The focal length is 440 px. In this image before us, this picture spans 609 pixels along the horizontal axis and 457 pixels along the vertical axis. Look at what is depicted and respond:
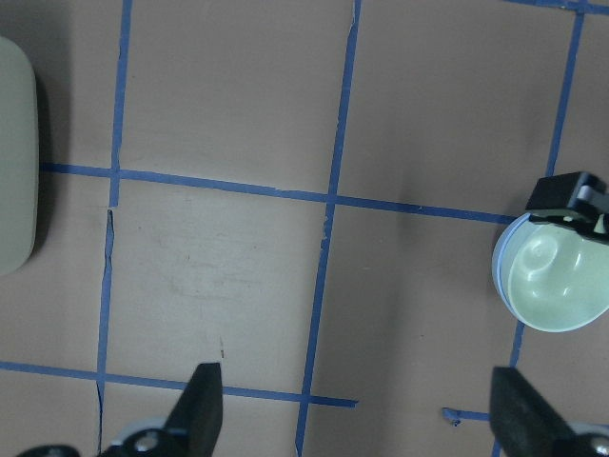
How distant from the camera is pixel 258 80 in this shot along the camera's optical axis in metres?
0.481

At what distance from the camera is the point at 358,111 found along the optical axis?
48.6cm

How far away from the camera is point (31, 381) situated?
0.525 metres

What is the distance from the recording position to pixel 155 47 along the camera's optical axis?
0.475 m

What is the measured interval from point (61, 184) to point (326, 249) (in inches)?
12.09

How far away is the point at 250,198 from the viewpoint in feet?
1.630

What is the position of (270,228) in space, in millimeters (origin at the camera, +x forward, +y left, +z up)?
(501, 41, 3)

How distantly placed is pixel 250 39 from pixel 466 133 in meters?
0.258

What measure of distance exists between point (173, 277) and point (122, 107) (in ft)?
0.647

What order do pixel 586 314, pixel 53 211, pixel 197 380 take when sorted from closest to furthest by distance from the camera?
pixel 197 380 → pixel 586 314 → pixel 53 211

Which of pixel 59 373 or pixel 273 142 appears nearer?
pixel 273 142

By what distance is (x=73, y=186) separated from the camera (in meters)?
0.494

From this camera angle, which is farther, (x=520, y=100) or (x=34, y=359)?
(x=34, y=359)

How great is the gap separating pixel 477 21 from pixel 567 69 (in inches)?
4.47

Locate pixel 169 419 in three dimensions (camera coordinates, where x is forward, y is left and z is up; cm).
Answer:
(11.5, 3.6, -4.9)

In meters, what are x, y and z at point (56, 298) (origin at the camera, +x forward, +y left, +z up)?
(0.512, 0.291, -0.079)

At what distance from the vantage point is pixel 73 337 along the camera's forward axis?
0.519 metres

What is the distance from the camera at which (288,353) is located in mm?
522

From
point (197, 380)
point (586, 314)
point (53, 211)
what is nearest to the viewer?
point (197, 380)

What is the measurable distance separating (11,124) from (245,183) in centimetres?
23.6

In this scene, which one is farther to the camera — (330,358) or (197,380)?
(330,358)

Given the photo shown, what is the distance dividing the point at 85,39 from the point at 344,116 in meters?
0.292

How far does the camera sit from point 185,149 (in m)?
0.490
